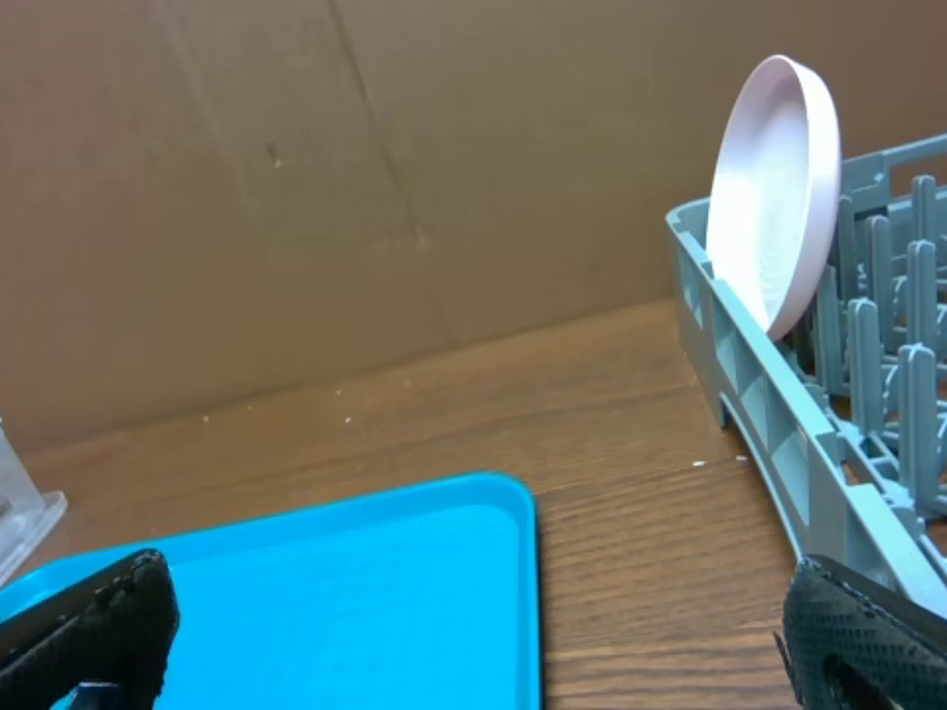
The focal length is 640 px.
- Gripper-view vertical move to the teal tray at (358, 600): down
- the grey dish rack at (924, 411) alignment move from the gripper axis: 0.191 m right, 0.066 m down
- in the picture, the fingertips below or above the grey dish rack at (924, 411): below
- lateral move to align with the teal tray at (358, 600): 0.071 m left
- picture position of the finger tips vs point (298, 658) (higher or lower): higher
